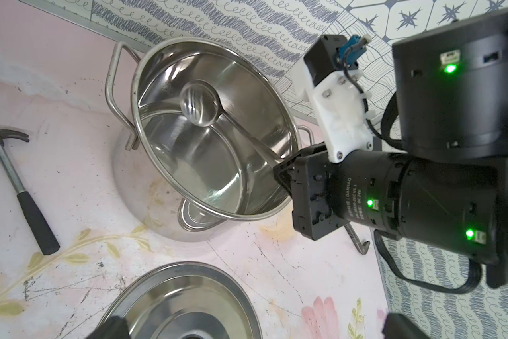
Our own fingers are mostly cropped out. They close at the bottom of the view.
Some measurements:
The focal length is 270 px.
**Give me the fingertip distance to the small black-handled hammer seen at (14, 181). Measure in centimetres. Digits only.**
39.2

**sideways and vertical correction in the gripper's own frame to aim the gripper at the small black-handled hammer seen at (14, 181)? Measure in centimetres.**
30.4 left / 6.8 down

